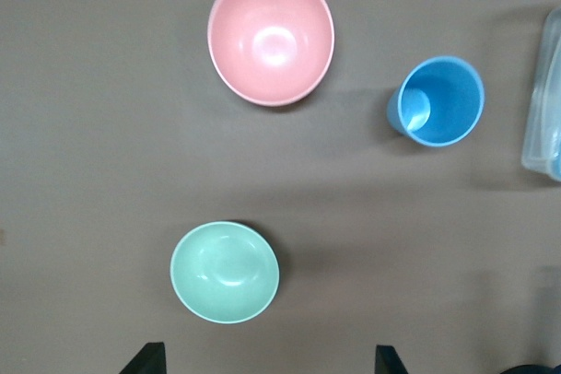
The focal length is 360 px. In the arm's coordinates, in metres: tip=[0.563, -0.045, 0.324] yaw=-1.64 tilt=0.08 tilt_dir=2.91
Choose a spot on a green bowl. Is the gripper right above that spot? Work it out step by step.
Green bowl: at (225, 273)
Spot straight below the gripper: (289, 219)
Offset right in the picture: about -0.090 m
Offset up in the picture: about -0.073 m
Picture right, in the arm's axes = (cos(yaw), sin(yaw)) = (cos(-1.64), sin(-1.64)) = (-0.069, -0.998)
Picture up, in the arm's axes = (-sin(yaw), cos(yaw)) = (0.998, -0.069)
Move = offset right * picture right + offset up * picture up = -0.090 * (-0.069, -0.998) + (-0.073) * (0.998, -0.069) = (-0.067, 0.095) m
Target = tip + move = (0.563, -0.045) + (-0.067, 0.095) = (0.496, 0.050) m
Distance to move = sqrt((-0.067)^2 + 0.095^2) = 0.116 m
Lined up (within 0.02 m)? 0.116 >= 0.02, so no
